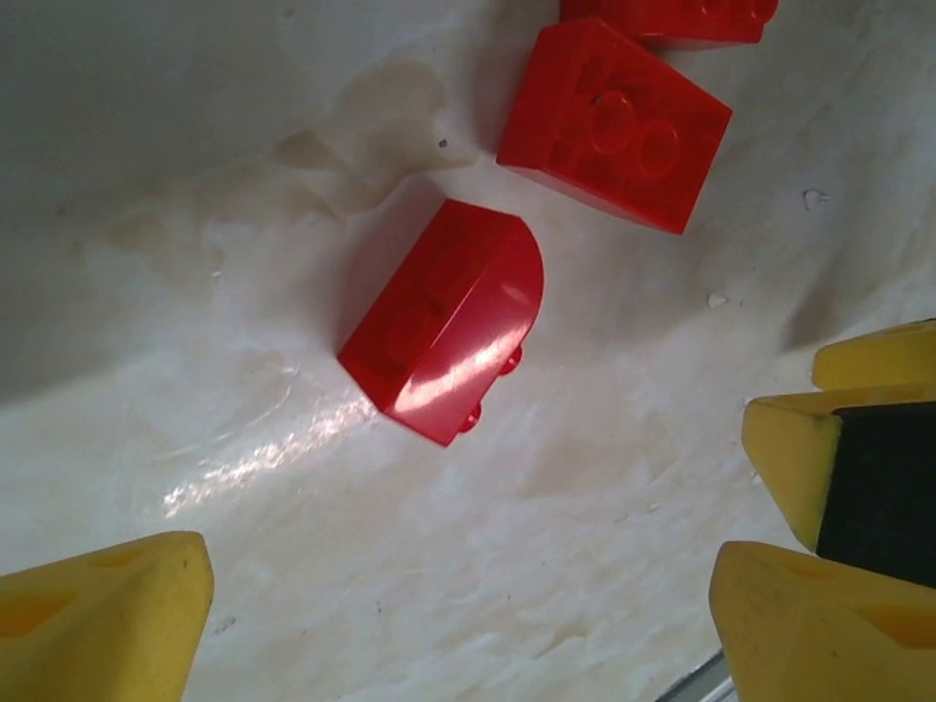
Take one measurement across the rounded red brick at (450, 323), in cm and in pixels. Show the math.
Actual size ≈ 4.7 cm
Opposite edges: (386, 416), (522, 222)
Apparent size = √((522 - 386)² + (416 - 222)²) = 237 px
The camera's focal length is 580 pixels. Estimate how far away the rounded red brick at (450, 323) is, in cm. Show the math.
Depth = focal length × actual size / apparent size = 580 × 4.7 / 237 = 11.5 cm
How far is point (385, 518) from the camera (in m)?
0.163
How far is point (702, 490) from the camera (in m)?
0.231
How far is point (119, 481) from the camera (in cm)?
12.6
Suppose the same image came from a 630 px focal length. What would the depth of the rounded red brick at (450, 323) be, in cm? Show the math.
Depth = focal length × actual size / apparent size = 630 × 4.7 / 237 = 12.5 cm
